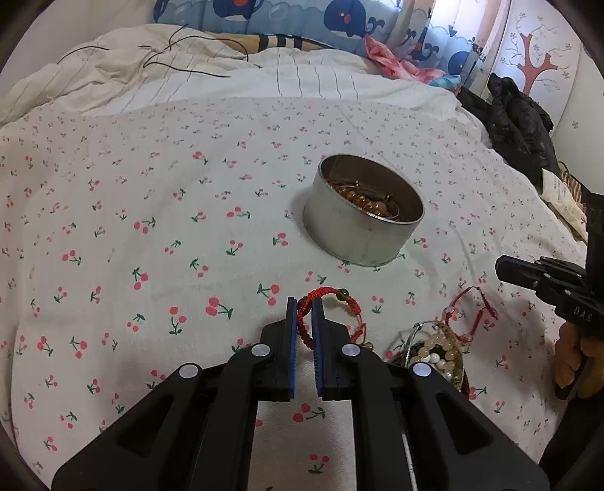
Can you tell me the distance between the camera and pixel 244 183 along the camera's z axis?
209 mm

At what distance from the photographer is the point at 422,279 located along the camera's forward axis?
0.182 m

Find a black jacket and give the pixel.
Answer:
[517, 121]

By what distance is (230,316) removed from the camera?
0.135m

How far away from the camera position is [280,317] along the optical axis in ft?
0.464

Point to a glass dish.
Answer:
[434, 348]

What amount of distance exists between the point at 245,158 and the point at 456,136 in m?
0.591

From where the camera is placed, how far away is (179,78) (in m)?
0.405

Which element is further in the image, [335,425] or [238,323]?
[238,323]

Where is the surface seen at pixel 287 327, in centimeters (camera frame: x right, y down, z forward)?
(-0.5, 3.4, 9.5)

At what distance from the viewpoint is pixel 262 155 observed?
0.819 feet

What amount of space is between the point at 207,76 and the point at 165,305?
0.551 m

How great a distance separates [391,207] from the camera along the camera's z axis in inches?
8.62

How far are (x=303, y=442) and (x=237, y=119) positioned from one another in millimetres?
362

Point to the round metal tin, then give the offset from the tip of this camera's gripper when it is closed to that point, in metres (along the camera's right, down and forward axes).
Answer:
(359,223), offset (0.040, -0.051, 0.024)

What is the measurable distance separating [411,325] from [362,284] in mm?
50

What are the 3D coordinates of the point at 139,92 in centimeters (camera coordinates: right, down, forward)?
(-37.6, -36.1, 35.6)

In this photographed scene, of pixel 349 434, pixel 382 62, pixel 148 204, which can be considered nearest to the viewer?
pixel 349 434

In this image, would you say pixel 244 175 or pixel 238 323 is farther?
pixel 244 175

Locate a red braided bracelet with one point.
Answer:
(332, 302)

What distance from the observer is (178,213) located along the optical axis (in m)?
0.168
